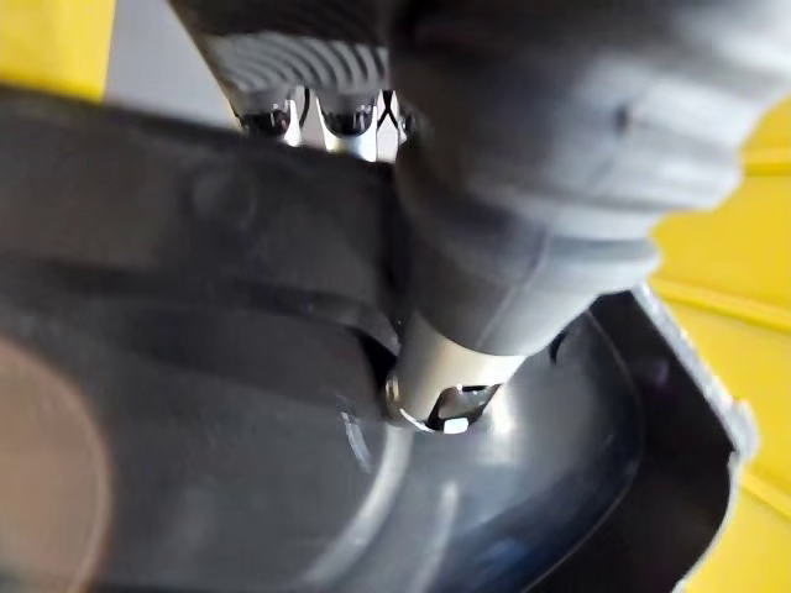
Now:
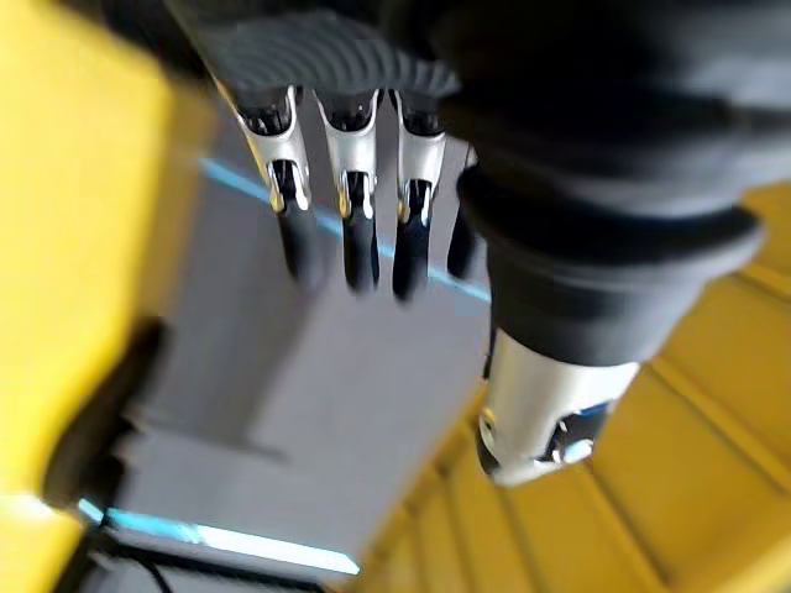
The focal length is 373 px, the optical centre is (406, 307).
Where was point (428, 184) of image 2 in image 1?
moved
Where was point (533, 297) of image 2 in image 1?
on the gripper
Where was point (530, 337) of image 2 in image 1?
on the gripper
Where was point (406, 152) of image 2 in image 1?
moved
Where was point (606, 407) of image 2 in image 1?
on the gripper
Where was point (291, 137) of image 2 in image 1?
moved
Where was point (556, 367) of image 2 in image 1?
on the gripper
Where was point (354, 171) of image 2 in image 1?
moved
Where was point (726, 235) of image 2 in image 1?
on the gripper
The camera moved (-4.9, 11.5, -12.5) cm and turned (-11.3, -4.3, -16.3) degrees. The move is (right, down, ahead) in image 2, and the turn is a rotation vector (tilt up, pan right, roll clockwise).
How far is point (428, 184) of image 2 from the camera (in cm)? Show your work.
Same point in image 1: it moved, so can't triangulate
Depth ≈ 15.4 cm
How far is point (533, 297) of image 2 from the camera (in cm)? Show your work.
Same point in image 1: it moves with the camera, so can't triangulate
Depth ≈ 6.9 cm
